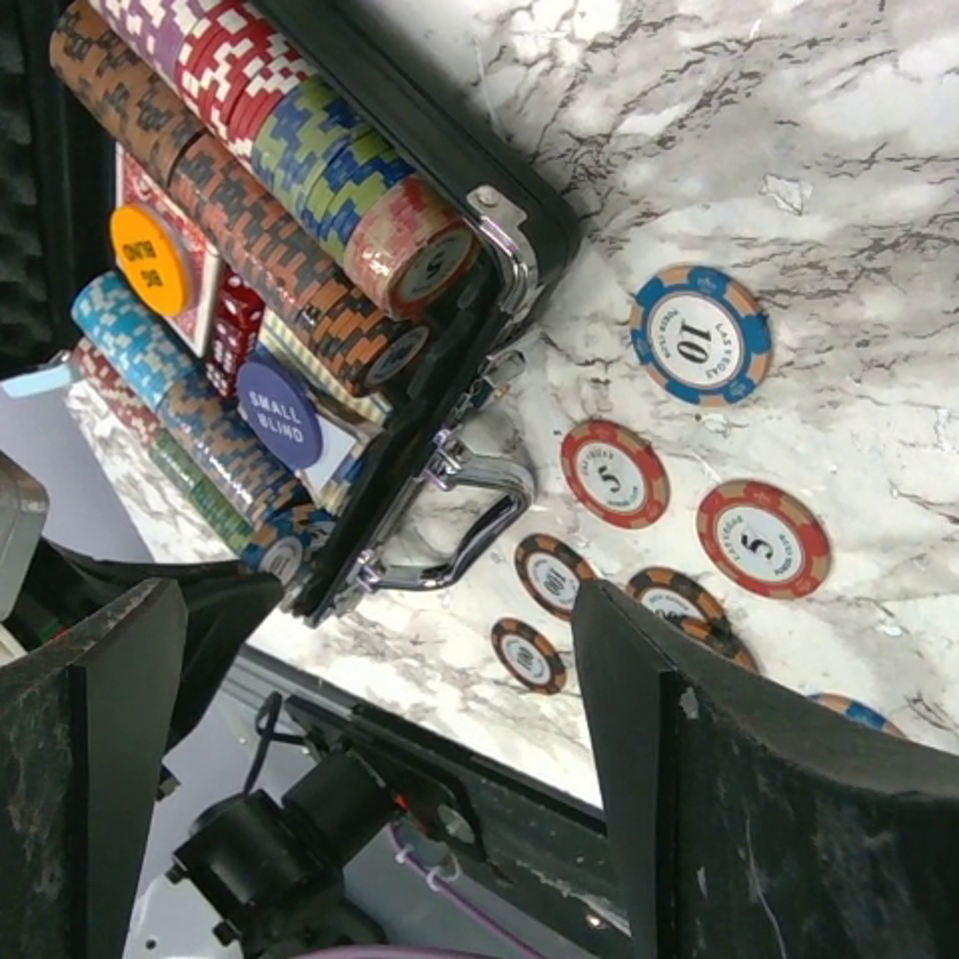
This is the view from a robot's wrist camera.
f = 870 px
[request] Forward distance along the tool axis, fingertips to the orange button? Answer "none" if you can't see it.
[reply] Around 22.4 cm
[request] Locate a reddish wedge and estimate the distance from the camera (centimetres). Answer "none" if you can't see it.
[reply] none
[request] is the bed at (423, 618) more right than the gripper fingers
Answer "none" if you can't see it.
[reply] none
